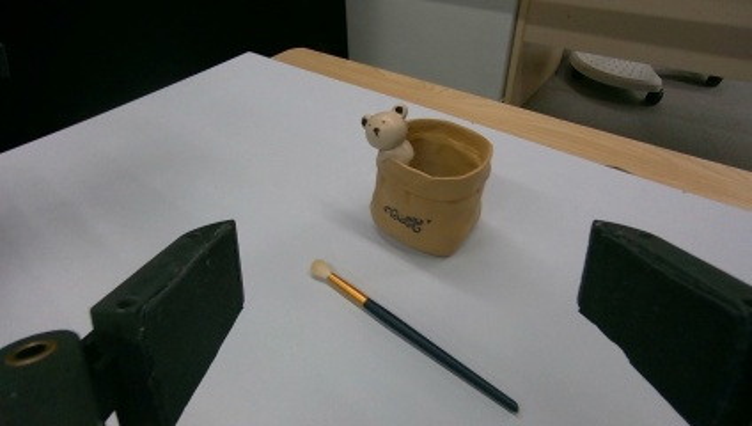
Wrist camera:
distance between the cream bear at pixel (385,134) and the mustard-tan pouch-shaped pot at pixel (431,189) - 4.5cm
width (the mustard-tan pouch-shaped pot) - 7.2cm
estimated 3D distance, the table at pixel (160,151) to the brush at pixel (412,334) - 34.0cm
